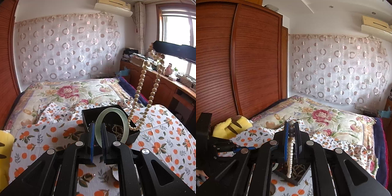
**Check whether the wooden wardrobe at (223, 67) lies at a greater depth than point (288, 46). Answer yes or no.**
no

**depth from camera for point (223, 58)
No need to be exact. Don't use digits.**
sixty-three centimetres

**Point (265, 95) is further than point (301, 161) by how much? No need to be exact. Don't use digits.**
one hundred twelve centimetres

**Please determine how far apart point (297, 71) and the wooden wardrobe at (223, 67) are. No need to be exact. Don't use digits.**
one hundred seventy-seven centimetres

